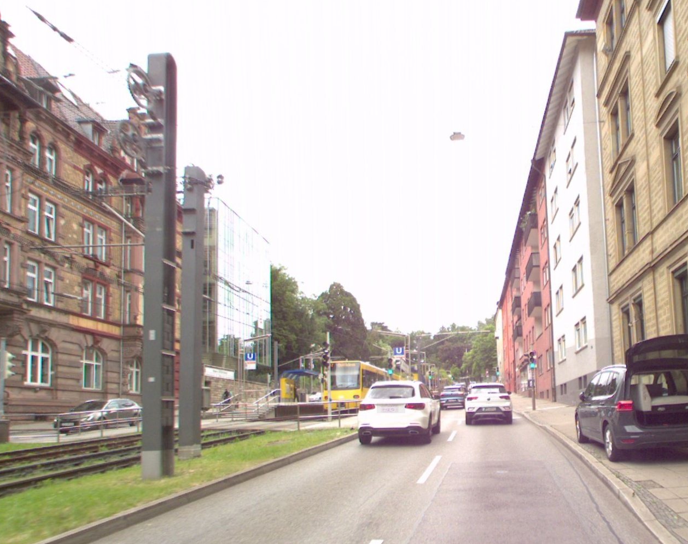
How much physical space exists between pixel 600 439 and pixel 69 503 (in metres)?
8.07

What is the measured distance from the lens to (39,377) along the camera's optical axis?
33776 millimetres

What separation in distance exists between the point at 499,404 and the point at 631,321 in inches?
211

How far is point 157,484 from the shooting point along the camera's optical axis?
824 cm

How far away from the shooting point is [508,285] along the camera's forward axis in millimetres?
62066

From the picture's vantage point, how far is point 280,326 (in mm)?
69393

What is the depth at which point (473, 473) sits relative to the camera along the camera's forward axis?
8.36 metres

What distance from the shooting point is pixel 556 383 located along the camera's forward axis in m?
29.3

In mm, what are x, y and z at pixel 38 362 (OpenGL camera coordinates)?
(-16140, -5264, -33926)

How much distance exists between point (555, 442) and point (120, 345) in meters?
34.0

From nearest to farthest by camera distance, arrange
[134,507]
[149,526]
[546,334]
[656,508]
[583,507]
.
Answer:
[656,508] → [583,507] → [149,526] → [134,507] → [546,334]

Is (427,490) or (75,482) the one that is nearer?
(427,490)

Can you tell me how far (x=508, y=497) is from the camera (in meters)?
6.40

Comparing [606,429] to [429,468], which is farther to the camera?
[429,468]

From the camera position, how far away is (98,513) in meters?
6.40

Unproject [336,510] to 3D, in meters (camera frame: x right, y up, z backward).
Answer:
(-0.09, -2.89, -6.38)

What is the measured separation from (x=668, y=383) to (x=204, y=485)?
8314 millimetres

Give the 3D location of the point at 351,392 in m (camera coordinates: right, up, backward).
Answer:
(0.60, -7.49, -33.78)

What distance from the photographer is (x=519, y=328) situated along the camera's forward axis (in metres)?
47.9

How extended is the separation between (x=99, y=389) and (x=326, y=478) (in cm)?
3307

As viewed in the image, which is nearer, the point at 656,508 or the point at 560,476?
the point at 656,508

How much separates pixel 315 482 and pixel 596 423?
509cm

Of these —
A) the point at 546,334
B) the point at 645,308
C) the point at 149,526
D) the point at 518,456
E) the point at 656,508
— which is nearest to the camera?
the point at 656,508
